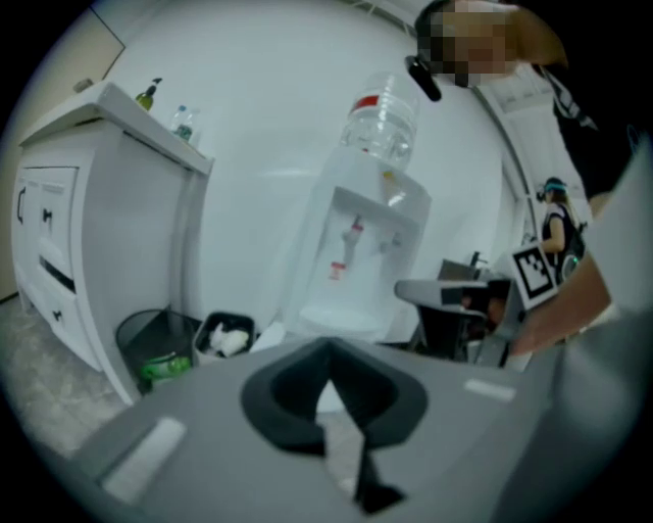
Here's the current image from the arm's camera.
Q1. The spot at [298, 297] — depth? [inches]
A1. Around 12.8 inches.

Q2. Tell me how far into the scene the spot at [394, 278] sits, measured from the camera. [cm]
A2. Depth: 40.6 centimeters.

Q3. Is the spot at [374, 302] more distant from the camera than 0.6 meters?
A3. no

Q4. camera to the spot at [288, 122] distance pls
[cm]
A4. Approximately 50.8 centimeters.

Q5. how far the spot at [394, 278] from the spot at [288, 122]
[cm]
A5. I get 73.5 centimeters.

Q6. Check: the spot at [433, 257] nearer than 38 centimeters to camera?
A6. no

